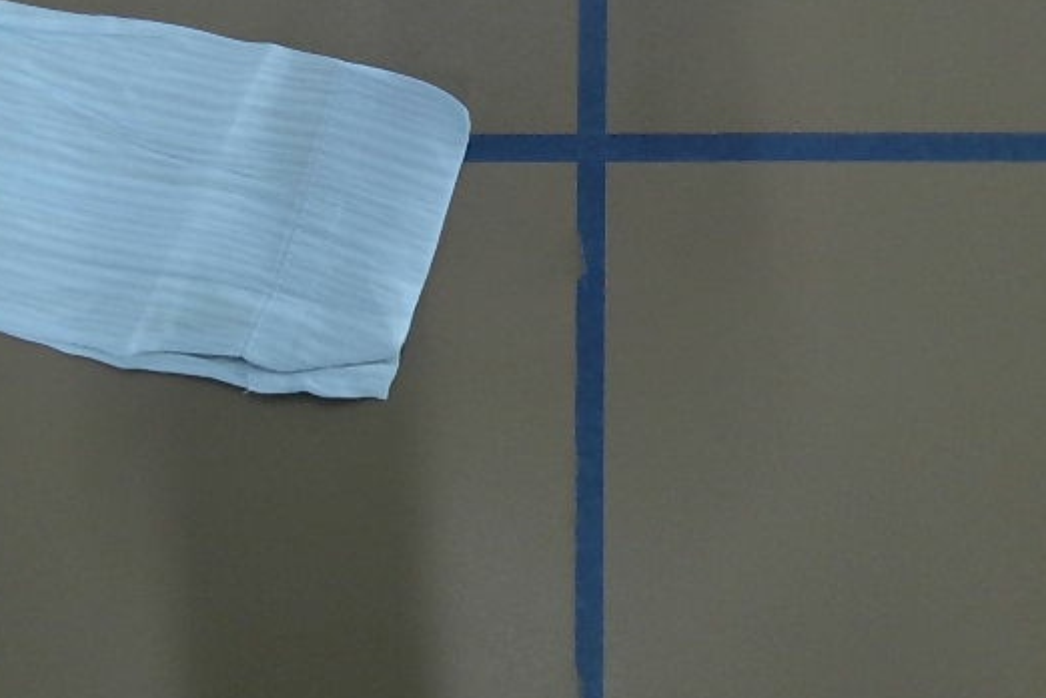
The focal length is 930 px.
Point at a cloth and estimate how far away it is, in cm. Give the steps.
Position in the image: (135, 193)
Endpoints: (73, 352), (144, 21)
Size in the image = √((144 - 73)² + (352 - 21)²) = 339 px
Physical size ≈ 12.1 cm
Distance = focal length × physical size / size in the image = 930 × 12.1 / 339 = 33.2 cm
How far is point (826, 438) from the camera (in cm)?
32.0
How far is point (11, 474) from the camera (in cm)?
33.1
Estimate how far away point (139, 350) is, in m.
0.33
